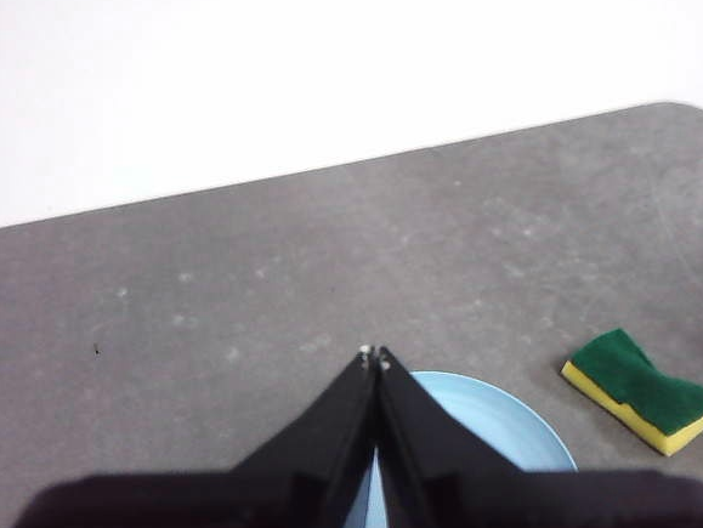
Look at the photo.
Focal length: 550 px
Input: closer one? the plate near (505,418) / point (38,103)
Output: The plate near (505,418)
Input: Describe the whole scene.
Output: A worn grey surface with pale marks fills most of the view, and the background beyond it is bright white. A light blue plate sits near the bottom, partly hidden by the dark fingers of a gripper. To the right lies a sponge with a dark green top and a yellow base.
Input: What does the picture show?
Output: A dark gripper is positioned above a light blue plate on a grey surface, with a green and yellow sponge off to the right.
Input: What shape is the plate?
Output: The plate looks round.
